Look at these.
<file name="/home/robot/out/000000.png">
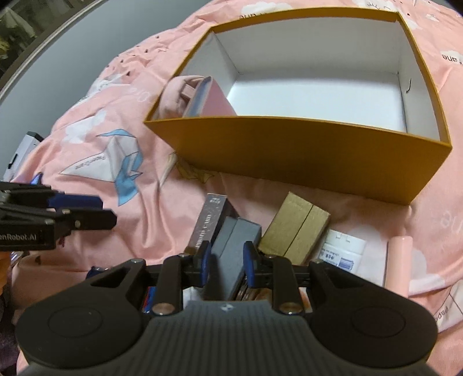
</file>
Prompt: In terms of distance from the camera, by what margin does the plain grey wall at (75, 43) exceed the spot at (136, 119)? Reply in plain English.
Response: Roughly 48.3 cm.

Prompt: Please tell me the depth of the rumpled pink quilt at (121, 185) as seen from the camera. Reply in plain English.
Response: I'd say 27.2 cm.

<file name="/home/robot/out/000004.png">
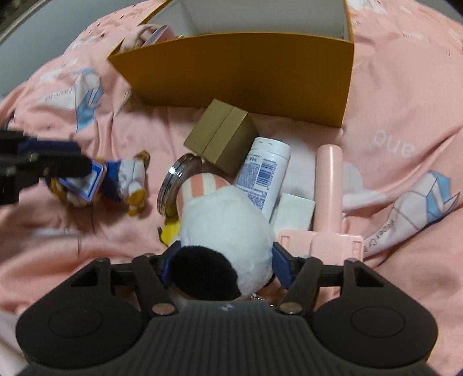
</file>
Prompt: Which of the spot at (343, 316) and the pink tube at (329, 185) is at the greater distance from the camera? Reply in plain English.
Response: It's the pink tube at (329, 185).

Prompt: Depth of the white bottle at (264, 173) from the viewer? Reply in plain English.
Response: About 20.4 cm.

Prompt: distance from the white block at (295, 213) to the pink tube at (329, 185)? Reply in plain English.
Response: Best guess: 4.1 cm.

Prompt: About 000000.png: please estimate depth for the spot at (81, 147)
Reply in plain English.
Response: Approximately 26.1 cm.

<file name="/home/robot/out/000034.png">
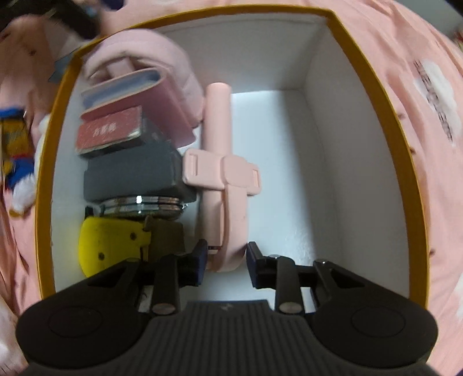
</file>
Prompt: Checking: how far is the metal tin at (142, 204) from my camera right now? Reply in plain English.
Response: Maybe 13.1 cm.

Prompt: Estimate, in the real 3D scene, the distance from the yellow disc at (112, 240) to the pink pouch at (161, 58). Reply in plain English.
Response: roughly 12.3 cm

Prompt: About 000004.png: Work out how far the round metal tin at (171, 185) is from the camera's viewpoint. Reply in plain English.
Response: Approximately 19.9 cm.

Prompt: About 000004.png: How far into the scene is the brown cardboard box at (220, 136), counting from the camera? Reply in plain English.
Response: Depth: 19.8 cm.

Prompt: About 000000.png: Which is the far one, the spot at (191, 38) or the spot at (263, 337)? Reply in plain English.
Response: The spot at (191, 38) is further.

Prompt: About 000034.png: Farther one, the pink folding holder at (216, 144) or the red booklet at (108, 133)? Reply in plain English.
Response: The pink folding holder is further away.

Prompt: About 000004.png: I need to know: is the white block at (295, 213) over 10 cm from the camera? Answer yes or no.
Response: yes

